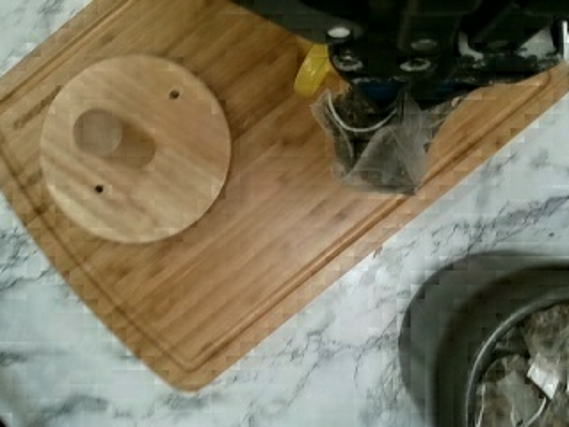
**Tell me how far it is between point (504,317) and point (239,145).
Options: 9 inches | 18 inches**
9 inches

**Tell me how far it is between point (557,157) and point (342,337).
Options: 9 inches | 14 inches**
9 inches

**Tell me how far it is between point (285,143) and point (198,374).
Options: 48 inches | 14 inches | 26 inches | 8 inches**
8 inches

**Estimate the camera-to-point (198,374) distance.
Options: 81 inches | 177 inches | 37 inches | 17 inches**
17 inches

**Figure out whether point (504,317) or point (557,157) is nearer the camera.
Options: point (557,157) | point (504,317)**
point (504,317)

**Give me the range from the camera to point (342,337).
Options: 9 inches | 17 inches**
17 inches

